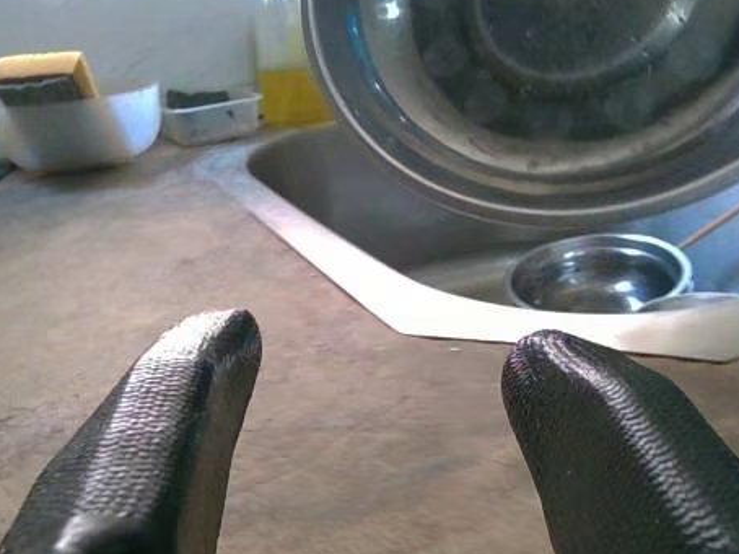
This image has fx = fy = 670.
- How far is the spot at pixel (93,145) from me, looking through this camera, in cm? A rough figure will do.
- That's 50 cm.
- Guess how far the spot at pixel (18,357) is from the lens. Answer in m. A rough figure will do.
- I'd estimate 0.24 m.
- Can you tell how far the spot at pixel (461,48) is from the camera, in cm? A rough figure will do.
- Approximately 22 cm.
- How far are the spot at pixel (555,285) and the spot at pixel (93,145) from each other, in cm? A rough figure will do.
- The distance is about 45 cm.
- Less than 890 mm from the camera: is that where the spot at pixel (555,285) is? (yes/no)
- yes
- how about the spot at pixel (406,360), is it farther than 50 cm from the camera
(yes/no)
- no
